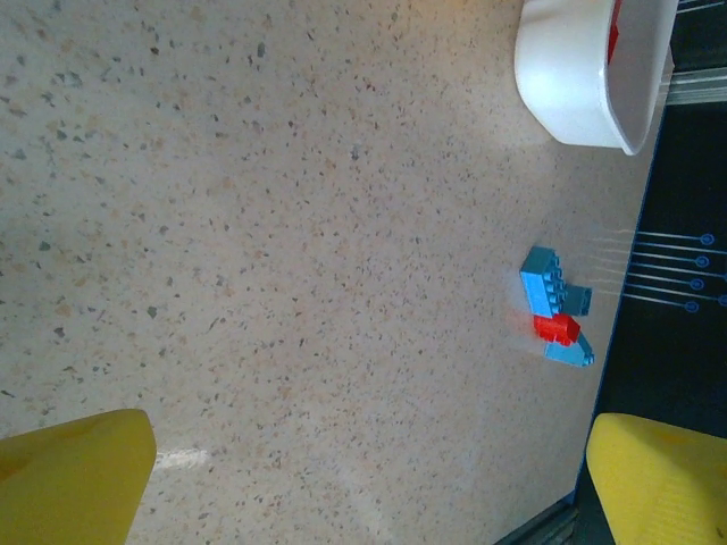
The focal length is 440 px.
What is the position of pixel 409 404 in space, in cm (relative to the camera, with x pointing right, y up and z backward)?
(3.0, -8.6, -28.7)

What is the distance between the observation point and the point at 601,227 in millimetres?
553

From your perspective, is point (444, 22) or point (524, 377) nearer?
point (444, 22)

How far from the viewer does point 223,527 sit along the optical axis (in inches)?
7.54

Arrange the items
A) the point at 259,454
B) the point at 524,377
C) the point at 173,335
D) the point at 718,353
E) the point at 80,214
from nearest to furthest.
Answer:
1. the point at 80,214
2. the point at 173,335
3. the point at 259,454
4. the point at 524,377
5. the point at 718,353

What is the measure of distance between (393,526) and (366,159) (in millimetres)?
242

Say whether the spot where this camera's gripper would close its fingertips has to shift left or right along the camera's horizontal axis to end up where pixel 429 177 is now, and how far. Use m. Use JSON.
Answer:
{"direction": "right", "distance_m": 0.038}

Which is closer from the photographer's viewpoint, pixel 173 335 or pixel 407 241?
pixel 173 335

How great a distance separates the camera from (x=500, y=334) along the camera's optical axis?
1.231 ft

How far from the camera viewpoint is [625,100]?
0.38 m

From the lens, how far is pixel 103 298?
0.462ft

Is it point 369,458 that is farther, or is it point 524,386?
point 524,386

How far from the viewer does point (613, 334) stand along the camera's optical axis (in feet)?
2.46

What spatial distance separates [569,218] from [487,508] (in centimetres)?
30.1

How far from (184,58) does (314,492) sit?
20.9 cm

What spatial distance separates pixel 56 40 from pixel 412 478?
0.30 meters

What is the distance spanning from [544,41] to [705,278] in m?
0.60

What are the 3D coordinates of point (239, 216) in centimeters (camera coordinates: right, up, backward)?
(-4.9, 2.2, -17.3)

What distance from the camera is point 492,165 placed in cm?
31.6

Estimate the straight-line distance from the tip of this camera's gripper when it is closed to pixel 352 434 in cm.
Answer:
16.5

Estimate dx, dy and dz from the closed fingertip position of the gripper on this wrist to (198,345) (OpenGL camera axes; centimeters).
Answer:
(-6.4, 0.6, -7.5)

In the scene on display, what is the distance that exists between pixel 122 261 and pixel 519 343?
35.7 cm

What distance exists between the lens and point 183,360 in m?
0.17

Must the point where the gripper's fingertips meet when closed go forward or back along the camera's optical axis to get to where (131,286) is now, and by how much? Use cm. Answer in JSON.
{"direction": "forward", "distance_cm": 5.3}

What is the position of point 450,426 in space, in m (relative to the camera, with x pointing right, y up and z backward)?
(0.066, -0.117, -0.335)

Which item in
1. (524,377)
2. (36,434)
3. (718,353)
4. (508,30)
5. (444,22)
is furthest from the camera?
(718,353)

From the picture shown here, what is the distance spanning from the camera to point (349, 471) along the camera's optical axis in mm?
252
